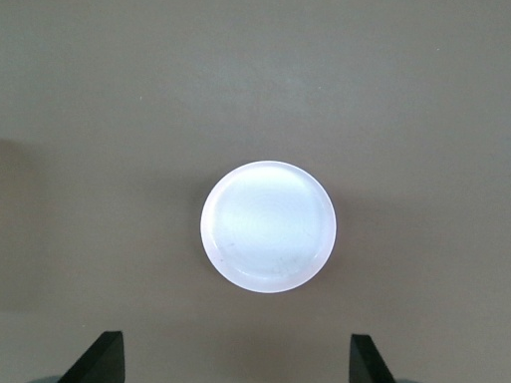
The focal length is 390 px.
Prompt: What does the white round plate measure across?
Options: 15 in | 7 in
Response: 7 in

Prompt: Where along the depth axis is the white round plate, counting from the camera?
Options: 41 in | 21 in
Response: 21 in

